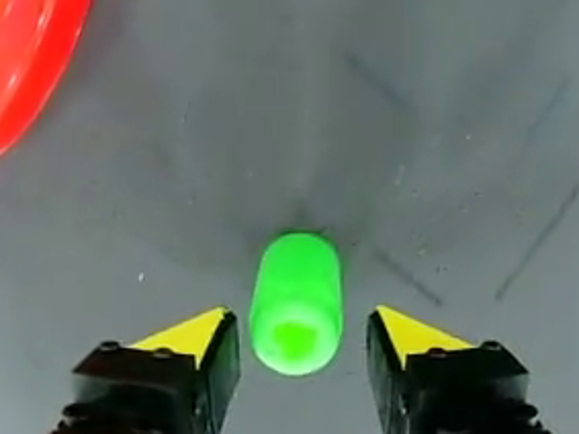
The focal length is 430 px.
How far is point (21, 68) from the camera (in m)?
0.127
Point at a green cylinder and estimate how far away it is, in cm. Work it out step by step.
Position in the image: (295, 316)
Edges: (252, 305), (340, 305)
Apparent span = 340 − 252 = 88 px
Physical span ≈ 2.3 cm
Distance = focal length × physical span / apparent span = 430 × 2.3 / 88 = 11.2 cm
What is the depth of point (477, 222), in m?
0.157
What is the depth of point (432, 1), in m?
0.149
